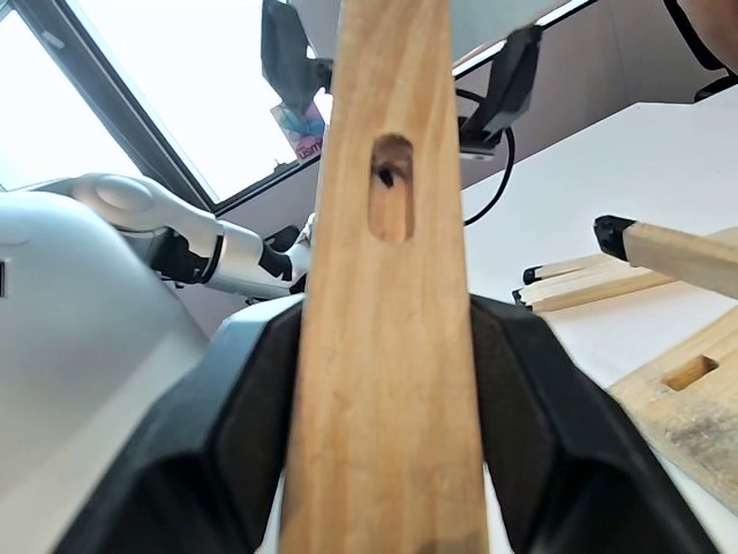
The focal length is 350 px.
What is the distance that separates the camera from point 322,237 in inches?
3.52

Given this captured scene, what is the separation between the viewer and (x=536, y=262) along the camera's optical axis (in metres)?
0.473

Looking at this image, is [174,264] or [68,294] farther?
[174,264]

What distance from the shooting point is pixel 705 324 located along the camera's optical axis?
28.4cm

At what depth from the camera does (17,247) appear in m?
0.199

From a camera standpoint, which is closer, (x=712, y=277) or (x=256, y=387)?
(x=256, y=387)

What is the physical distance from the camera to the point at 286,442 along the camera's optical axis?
0.249ft

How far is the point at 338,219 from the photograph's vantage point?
9.1 centimetres

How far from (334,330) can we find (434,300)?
0.025 metres

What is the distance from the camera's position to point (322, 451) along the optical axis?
72 mm

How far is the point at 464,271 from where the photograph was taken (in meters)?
0.087

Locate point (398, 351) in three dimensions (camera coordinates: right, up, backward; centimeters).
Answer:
(0.6, -1.3, -7.9)

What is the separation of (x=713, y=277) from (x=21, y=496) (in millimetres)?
335

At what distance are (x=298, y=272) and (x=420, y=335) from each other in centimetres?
33.5

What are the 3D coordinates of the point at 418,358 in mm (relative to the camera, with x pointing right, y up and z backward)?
(10, -14, -79)

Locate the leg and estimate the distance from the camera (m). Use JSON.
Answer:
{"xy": [388, 347], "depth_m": 0.080}

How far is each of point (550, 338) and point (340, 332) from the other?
0.043 m

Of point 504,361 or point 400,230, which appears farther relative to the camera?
point 400,230
